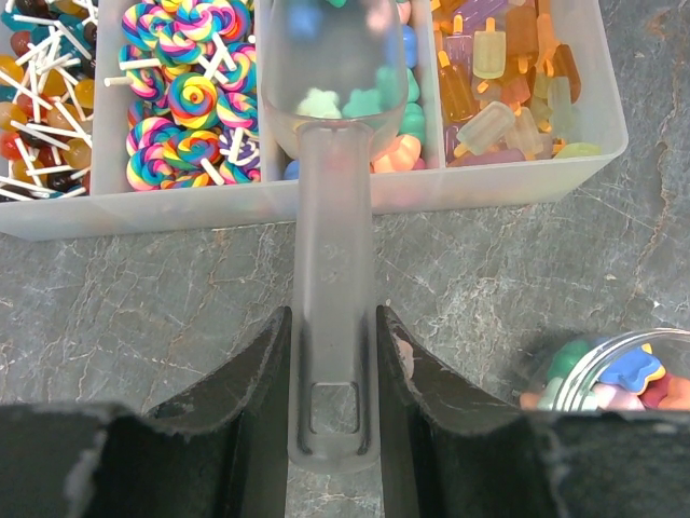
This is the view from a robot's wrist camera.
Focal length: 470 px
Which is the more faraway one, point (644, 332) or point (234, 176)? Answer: point (234, 176)
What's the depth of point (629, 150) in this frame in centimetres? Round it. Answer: 24
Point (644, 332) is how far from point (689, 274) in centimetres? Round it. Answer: 9
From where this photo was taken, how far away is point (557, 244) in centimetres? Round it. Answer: 23
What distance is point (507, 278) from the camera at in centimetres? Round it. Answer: 23
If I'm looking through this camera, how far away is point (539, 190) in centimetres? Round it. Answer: 22
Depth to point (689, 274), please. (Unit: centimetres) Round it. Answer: 23
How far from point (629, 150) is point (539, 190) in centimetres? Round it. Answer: 6
